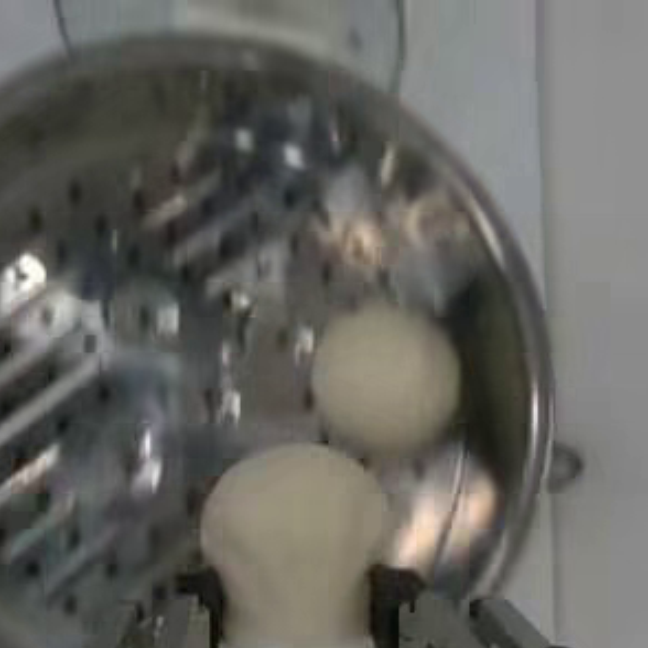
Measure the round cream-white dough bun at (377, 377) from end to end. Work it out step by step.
Actual size ≈ 7.2 cm
Endpoints: (315, 357), (458, 405)
Apparent size = sqrt((458 - 315)^2 + (405 - 357)^2) = 151 px
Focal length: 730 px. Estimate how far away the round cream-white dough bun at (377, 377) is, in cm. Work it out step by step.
Distance = focal length * actual size / apparent size = 730 * 7.2 / 151 = 34.8 cm
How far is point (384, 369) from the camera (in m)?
0.339
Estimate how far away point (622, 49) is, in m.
0.656
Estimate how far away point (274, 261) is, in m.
0.383
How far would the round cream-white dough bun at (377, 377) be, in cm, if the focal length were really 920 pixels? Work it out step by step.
Distance = focal length * actual size / apparent size = 920 * 7.2 / 151 = 43.9 cm
